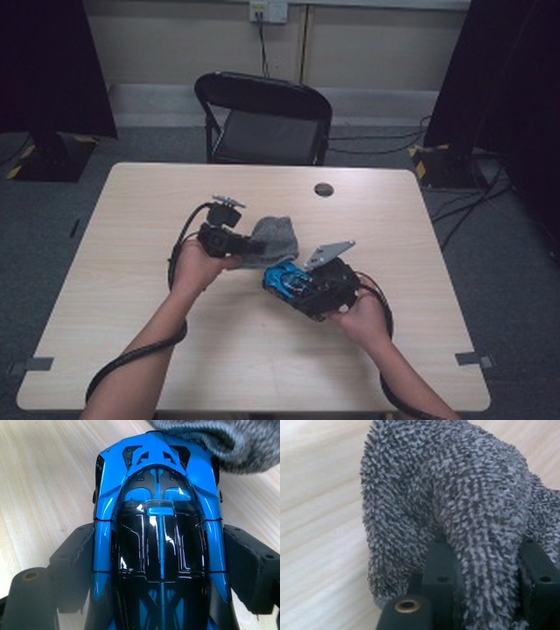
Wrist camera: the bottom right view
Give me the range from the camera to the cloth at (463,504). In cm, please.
8.8 centimetres.
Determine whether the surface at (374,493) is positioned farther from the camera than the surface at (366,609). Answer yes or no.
No.
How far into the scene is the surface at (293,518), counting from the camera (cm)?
19.3 centimetres.
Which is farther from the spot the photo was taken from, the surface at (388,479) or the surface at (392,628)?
The surface at (388,479).
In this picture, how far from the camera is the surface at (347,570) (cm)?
18.6 centimetres.
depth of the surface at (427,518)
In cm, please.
10.2 centimetres.
